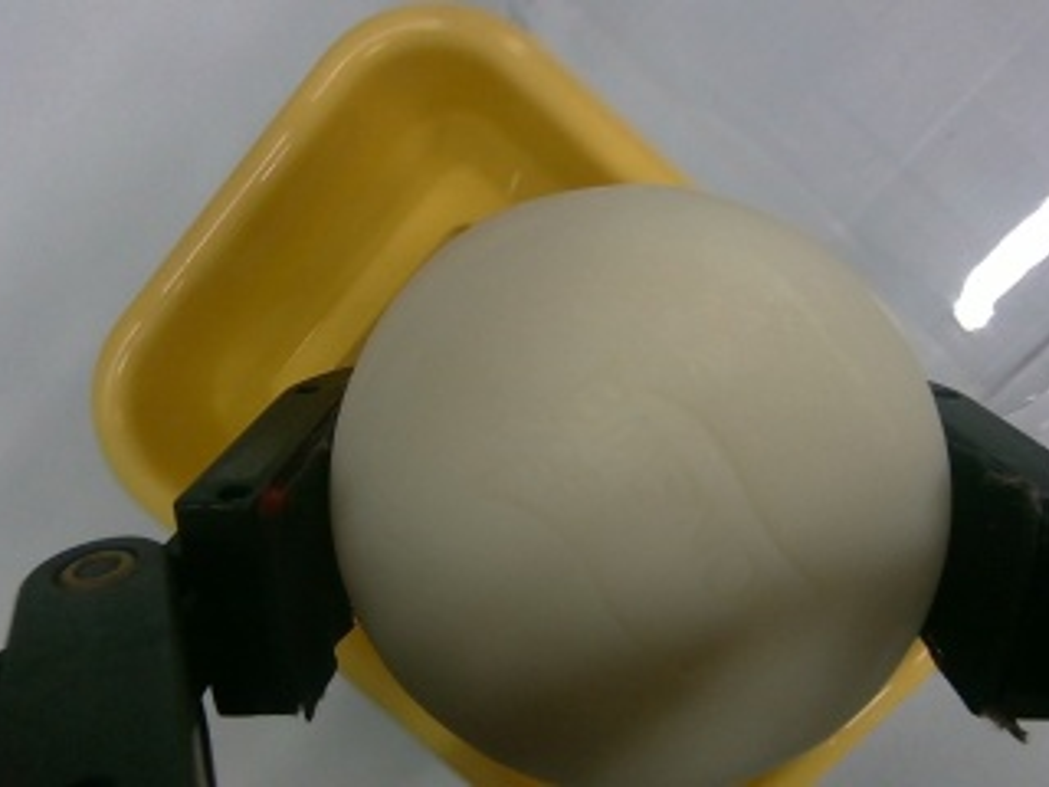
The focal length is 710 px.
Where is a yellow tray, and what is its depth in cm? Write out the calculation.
Location: (437, 122)
Opposite edges: (96, 390), (564, 75)
Size in pixels = sqrt((564 - 96)^2 + (390 - 75)^2) = 564 px
Physical size ≈ 8.6 cm
Distance from the camera = focal length * physical size / size in pixels = 710 * 8.6 / 564 = 10.8 cm
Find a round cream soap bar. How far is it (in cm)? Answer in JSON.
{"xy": [644, 496], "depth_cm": 6.7}
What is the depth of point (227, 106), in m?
0.140
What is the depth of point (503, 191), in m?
0.128
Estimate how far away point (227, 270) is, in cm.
11.3
